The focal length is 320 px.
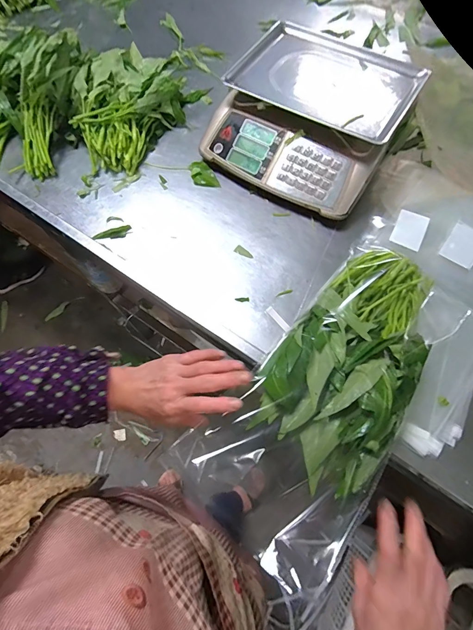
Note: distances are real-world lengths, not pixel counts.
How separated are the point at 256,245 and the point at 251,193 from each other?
0.125m

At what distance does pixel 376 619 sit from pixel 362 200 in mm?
637

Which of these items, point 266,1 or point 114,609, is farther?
point 266,1

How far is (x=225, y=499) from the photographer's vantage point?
3.487 ft

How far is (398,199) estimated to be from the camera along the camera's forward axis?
64.7cm

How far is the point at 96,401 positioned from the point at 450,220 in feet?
2.232

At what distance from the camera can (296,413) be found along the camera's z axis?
438 millimetres

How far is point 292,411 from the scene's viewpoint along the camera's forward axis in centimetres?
44.1

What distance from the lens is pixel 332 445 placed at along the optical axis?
0.418 m

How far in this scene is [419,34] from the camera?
0.840 metres

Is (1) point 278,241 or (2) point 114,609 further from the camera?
(1) point 278,241

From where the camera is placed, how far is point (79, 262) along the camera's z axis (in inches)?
30.21

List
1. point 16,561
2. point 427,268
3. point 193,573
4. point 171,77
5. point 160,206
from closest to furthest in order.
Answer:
1. point 16,561
2. point 193,573
3. point 427,268
4. point 160,206
5. point 171,77

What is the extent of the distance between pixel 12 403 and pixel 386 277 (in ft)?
1.753

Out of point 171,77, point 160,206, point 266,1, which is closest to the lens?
point 160,206

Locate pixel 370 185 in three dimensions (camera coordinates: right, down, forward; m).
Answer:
(0.275, -0.268, 0.668)

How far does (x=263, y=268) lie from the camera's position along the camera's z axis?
597 millimetres

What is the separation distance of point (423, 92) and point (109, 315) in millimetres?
1345

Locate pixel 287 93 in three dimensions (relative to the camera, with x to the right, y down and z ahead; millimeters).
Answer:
(98, -426, 622)

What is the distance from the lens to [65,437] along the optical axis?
1.185 m

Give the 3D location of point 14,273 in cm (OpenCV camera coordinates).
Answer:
(-93.1, -17.4, 135.9)

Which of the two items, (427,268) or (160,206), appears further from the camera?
(160,206)

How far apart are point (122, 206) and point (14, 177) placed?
0.780 ft
